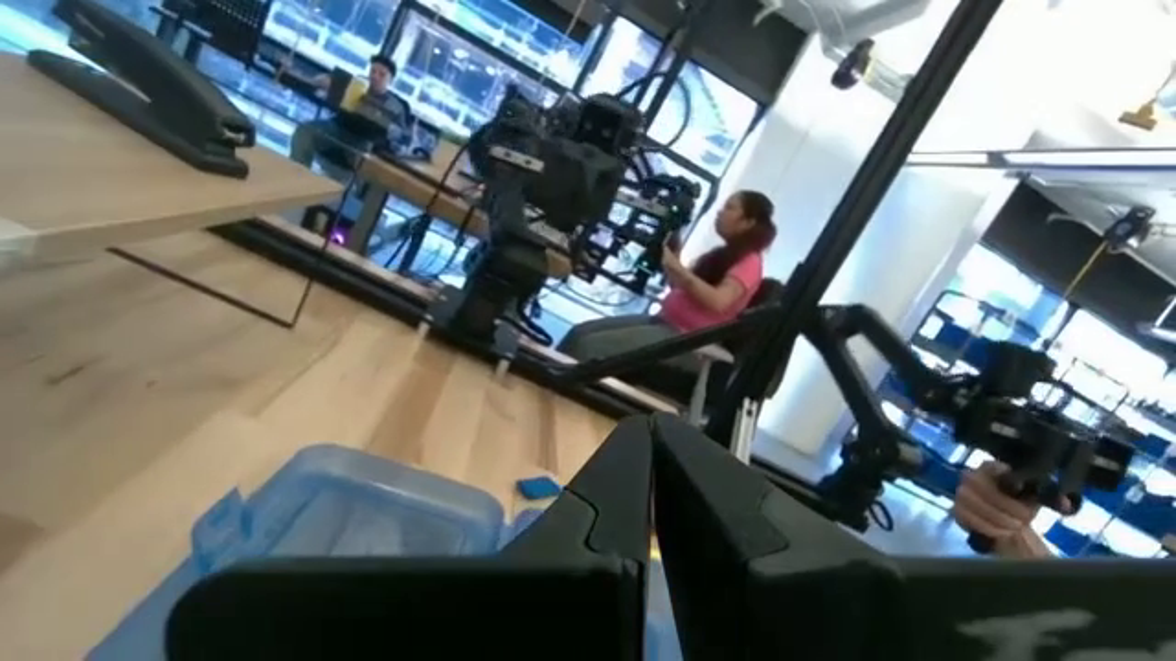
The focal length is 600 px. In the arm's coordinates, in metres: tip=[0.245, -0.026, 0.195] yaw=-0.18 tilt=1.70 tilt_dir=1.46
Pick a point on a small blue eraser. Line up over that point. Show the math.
Small blue eraser: at (537, 487)
Going straight down, the gripper lands: below the image
Gap right in the image ≈ 0.041 m
Gap up in the image ≈ 0.384 m
Image right, in the arm's axes = (cos(yaw), sin(yaw)) = (cos(-0.18), sin(-0.18)) = (0.984, -0.179)
Image up, in the arm's axes = (-sin(yaw), cos(yaw)) = (0.179, 0.984)
Move = gap right * image right + gap up * image up = 0.041 * (0.984, -0.179) + 0.384 * (0.179, 0.984) = (0.109, 0.371) m
Goal = tip + move = (0.245, -0.026) + (0.109, 0.371) = (0.354, 0.345) m
Length of the move = sqrt(0.109^2 + 0.371^2) = 0.387 m
Lined up already (within 0.02 m)? 0.387 >= 0.02, so no
